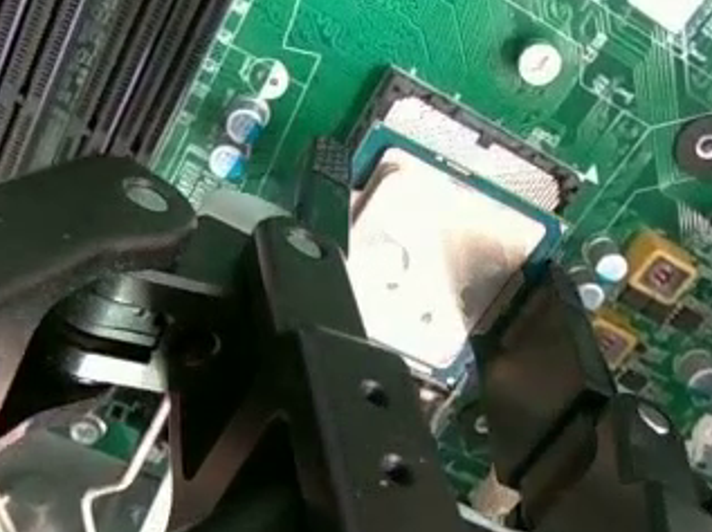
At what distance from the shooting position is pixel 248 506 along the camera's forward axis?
0.257 feet

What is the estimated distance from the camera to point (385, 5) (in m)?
0.15

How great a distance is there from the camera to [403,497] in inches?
3.01

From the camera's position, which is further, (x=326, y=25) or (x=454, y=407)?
(x=454, y=407)

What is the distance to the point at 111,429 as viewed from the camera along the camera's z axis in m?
0.20

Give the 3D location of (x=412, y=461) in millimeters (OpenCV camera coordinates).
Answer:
(5, 18, 82)

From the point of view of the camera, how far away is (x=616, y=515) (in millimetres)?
104

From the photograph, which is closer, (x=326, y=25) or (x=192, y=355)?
(x=192, y=355)

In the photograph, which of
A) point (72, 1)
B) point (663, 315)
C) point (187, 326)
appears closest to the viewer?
point (187, 326)

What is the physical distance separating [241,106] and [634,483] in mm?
92

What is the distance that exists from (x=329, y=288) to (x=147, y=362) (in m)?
0.02

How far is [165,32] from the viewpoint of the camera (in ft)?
0.49

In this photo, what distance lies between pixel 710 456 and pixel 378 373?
0.455ft

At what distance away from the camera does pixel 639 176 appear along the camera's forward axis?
16.8 centimetres

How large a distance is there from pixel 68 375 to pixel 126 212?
2.0cm

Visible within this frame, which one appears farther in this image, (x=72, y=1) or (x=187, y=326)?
(x=72, y=1)

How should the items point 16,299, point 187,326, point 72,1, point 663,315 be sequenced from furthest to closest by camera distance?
point 663,315 > point 72,1 > point 187,326 > point 16,299

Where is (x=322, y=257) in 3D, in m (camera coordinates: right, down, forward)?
(-0.004, -0.001, 0.115)

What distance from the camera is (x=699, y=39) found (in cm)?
15.6

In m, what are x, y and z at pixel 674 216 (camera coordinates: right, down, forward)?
(0.062, -0.010, 0.172)

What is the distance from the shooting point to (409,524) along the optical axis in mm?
74

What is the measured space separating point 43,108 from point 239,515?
0.10 m

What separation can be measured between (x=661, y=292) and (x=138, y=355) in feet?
0.35
